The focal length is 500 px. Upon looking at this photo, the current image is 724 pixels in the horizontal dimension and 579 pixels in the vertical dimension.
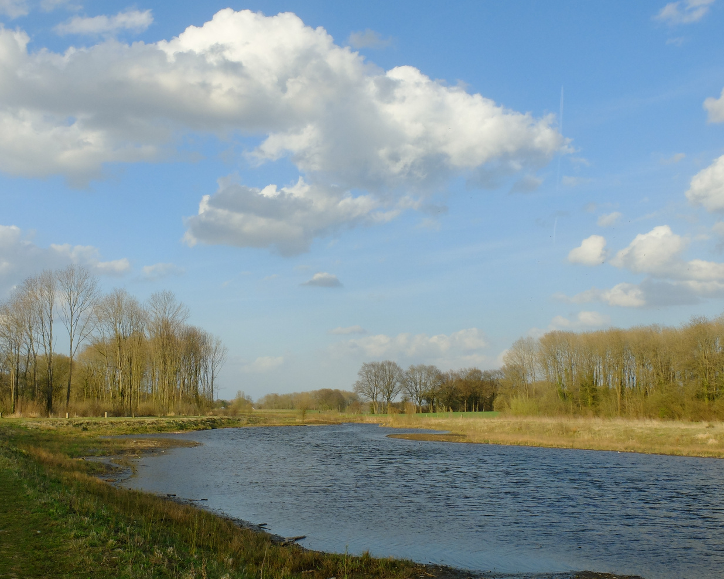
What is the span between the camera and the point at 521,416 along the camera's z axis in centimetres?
6797

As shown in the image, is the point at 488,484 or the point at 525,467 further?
the point at 525,467

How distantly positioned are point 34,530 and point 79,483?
7747 millimetres

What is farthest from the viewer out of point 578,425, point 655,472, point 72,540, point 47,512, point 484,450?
point 578,425

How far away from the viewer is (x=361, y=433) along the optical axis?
2635 inches

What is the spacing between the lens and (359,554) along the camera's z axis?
12.8 meters

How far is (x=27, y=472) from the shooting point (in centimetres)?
1626

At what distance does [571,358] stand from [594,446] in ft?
96.9

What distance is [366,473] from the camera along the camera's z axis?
28.5 m

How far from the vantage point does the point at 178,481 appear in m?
24.1

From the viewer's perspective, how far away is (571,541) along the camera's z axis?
48.4 ft

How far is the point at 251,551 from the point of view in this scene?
1108 centimetres

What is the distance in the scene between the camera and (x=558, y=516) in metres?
18.1

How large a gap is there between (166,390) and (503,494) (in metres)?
66.0

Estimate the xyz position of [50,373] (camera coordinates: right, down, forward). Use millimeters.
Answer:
(-37584, 10185, 59499)

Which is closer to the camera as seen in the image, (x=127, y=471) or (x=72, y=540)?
(x=72, y=540)

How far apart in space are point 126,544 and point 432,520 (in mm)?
10933

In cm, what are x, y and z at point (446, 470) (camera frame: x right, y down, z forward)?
(509, 1097, 2996)

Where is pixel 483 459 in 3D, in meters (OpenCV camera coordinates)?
(8.83, 12.39, 35.97)

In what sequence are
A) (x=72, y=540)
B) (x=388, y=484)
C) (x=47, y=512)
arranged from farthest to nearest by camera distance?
(x=388, y=484) → (x=47, y=512) → (x=72, y=540)

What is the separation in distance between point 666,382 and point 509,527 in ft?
183

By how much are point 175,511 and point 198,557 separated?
5.51 meters

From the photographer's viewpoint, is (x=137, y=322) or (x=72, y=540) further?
(x=137, y=322)
